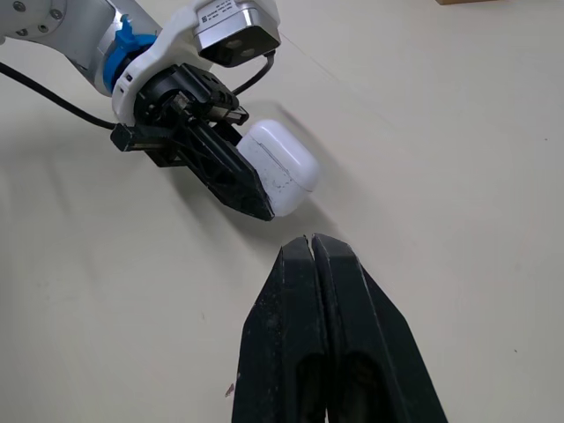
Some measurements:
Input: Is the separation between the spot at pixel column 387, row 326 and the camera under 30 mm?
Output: no
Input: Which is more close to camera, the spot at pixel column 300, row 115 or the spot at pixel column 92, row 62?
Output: The spot at pixel column 92, row 62 is closer.
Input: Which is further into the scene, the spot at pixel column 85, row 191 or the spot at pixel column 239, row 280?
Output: My answer is the spot at pixel column 85, row 191.
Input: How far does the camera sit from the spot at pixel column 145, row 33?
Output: Depth: 217 mm.
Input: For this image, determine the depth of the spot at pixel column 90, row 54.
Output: Roughly 223 mm.
